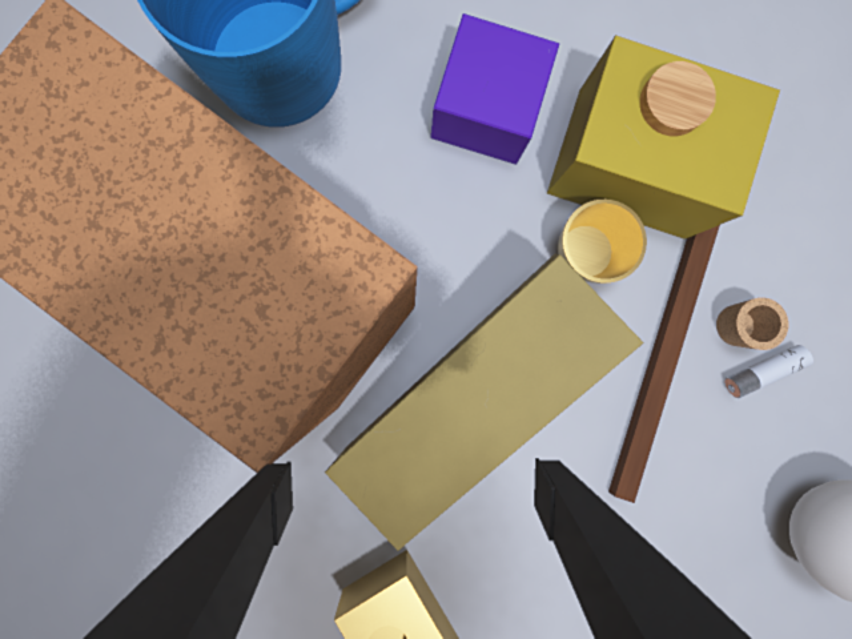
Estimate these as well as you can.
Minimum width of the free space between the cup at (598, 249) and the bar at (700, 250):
0.038 metres
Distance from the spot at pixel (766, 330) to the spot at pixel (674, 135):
0.137 metres
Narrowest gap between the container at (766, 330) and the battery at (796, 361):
0.011 metres
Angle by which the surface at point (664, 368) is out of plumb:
90°
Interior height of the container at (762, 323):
0.023 metres
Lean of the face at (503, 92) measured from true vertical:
90°
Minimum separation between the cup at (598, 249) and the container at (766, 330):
0.068 metres
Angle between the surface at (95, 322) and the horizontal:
0°
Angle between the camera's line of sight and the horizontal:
87°
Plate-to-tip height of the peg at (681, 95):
0.009 metres
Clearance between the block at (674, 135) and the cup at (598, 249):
0.004 metres
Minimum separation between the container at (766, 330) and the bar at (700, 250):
0.020 metres
